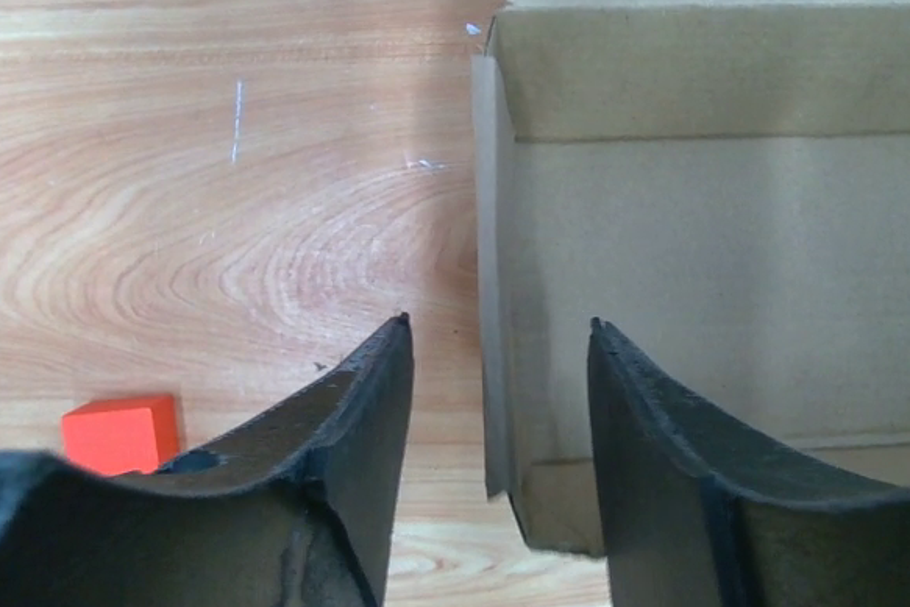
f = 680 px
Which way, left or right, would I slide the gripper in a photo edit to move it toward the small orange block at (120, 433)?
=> left
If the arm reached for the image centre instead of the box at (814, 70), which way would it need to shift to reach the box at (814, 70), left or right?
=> right
